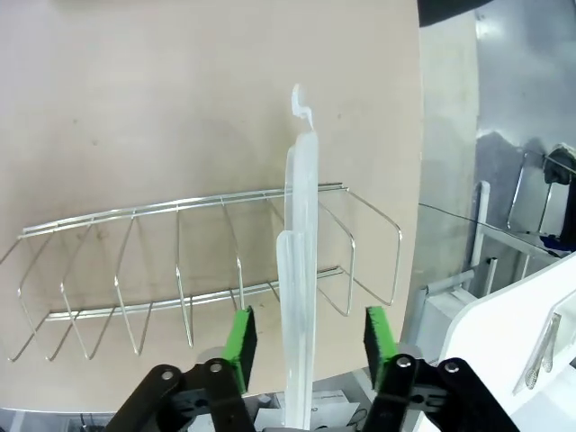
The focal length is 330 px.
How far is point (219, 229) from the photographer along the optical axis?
0.276m

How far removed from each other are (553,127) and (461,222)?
1117mm

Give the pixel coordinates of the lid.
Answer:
(300,270)

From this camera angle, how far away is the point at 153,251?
0.265 metres

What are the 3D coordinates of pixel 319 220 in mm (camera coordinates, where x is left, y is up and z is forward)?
(-30, 2, 302)

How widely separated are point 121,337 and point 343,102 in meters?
0.305

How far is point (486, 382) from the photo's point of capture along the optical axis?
0.537 meters

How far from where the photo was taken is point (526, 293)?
486mm

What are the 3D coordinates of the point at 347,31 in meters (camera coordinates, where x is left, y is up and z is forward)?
(-0.053, 0.170, 0.253)

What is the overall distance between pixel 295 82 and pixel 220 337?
251mm

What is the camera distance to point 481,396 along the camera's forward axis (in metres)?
0.083

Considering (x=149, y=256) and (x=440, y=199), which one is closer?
(x=149, y=256)

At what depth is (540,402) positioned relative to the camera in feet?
2.545

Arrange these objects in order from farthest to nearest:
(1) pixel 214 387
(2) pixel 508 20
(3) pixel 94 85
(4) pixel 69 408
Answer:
1. (2) pixel 508 20
2. (4) pixel 69 408
3. (3) pixel 94 85
4. (1) pixel 214 387

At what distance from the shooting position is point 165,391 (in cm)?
9.4

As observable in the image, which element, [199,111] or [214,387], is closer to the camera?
[214,387]

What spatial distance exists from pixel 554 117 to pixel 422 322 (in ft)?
5.525

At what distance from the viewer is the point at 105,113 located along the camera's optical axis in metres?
0.220
